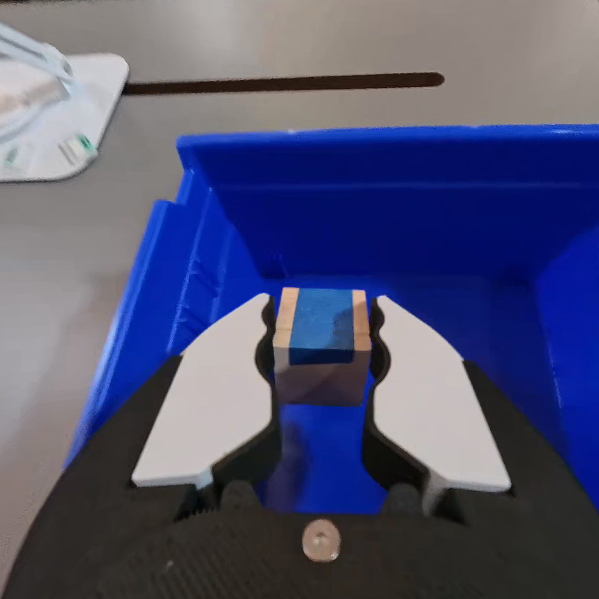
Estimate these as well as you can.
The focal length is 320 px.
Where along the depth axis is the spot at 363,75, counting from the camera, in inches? ~12.3 in
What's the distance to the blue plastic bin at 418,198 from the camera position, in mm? ~160 mm
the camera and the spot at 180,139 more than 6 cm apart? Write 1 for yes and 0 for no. 1
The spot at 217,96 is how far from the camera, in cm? ~32.9 cm
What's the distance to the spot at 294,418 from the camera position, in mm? ~189 mm
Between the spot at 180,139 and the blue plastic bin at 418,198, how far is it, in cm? ~11.3 cm
